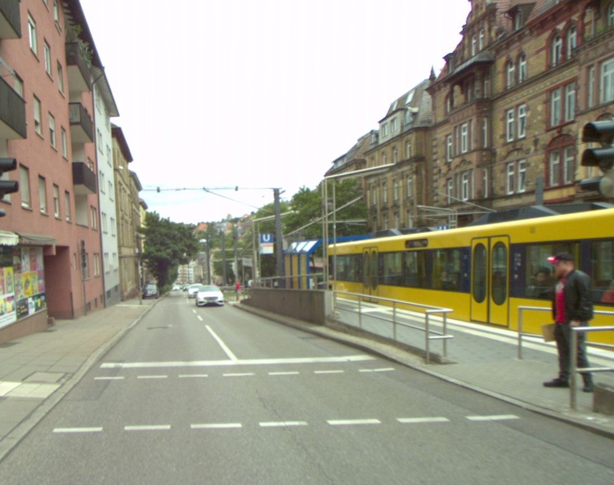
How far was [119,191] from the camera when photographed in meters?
42.2

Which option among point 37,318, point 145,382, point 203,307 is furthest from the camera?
point 203,307

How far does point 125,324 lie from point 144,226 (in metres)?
60.2

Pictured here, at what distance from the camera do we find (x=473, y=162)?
4342 centimetres

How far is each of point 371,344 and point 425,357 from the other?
70.3 inches

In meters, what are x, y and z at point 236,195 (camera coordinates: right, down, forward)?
(-3.29, -2.12, 22.34)

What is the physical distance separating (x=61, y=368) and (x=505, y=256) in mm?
10080

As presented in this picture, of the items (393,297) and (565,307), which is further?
(393,297)

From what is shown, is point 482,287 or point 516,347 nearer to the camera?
point 516,347

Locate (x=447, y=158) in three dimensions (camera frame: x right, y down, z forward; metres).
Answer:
(11.14, -7.01, 48.65)

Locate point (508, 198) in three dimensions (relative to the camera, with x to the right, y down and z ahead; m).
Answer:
(13.43, -2.91, 41.11)

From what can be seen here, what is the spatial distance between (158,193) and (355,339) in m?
11.9

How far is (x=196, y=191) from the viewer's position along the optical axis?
832 inches

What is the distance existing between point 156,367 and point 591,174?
736 centimetres

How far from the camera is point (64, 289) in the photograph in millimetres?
19662

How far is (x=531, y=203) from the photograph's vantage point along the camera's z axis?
38.6 meters

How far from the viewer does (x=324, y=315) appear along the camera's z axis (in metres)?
15.2

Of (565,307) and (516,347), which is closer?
(565,307)

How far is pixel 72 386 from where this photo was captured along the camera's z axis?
7222mm

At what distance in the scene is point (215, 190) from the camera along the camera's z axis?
70.3 ft

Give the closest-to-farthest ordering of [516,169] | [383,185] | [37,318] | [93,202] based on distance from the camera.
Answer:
1. [37,318]
2. [93,202]
3. [516,169]
4. [383,185]

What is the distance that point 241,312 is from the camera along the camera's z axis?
2640 cm

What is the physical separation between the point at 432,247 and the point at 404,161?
132 feet
